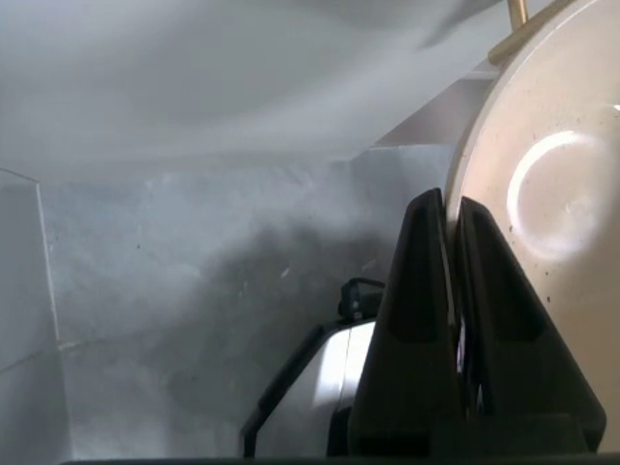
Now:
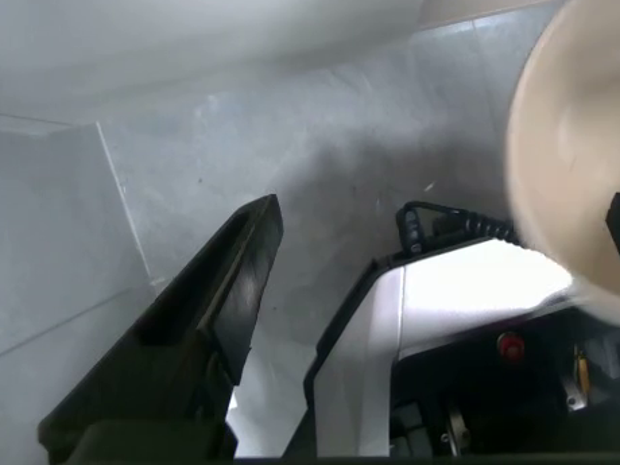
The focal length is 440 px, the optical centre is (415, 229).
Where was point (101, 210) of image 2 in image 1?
[29, 267]
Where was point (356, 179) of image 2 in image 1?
[289, 259]
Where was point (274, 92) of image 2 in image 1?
[226, 176]
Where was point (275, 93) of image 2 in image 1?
[227, 177]
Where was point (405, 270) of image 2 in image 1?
[349, 332]
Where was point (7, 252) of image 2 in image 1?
out of view
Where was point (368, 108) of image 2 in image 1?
[307, 199]
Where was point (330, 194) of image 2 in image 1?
[264, 270]
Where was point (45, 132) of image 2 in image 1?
out of view
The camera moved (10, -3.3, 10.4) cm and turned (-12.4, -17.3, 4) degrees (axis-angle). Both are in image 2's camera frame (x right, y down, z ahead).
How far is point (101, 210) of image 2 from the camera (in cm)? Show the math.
Match in image 1: (29, 267)
Lens distortion: small
Without the rotation = (29, 267) rotated by (12.4, 17.3, -4) degrees = (219, 191)
Parallax in x = 219 - 101 = 118 px
Pixels from centre = 219 - 415 = -196 px
Depth = (focal length * move right - pixels from centre * move ahead) / parallax = (440 * 10 - (-196) * 10.4) / 118 = (4400 - (-2038.4)) / 118 = 6438.4 / 118 = 54.6 cm
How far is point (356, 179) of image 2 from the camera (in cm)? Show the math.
Match in image 1: (289, 259)
Lens distortion: small
Without the rotation = (289, 259) rotated by (12.4, 17.3, -4) degrees = (424, 167)
Parallax in x = 424 - 356 = 68 px
Pixels from centre = 424 - 415 = 9 px
Depth = (focal length * move right - pixels from centre * move ahead) / parallax = (440 * 10 - 9 * 10.4) / 68 = (4400 - 93.6) / 68 = 4306.4 / 68 = 63.3 cm
